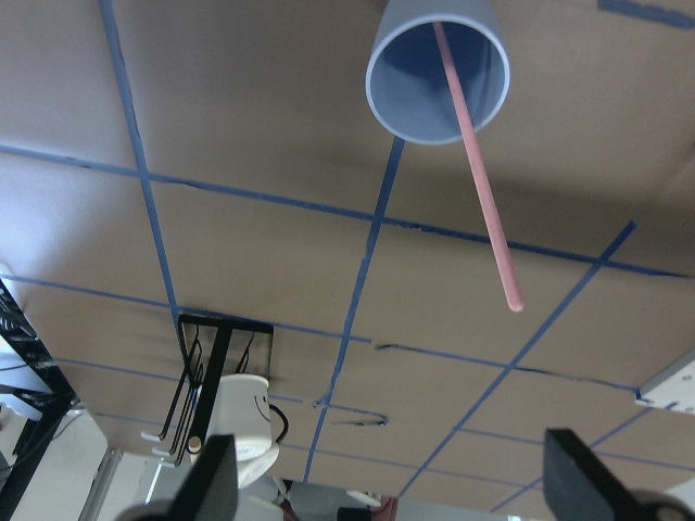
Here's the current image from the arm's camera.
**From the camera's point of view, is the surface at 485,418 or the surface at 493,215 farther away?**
The surface at 485,418.

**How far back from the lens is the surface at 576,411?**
80.1 cm.

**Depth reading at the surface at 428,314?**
63.3 cm.

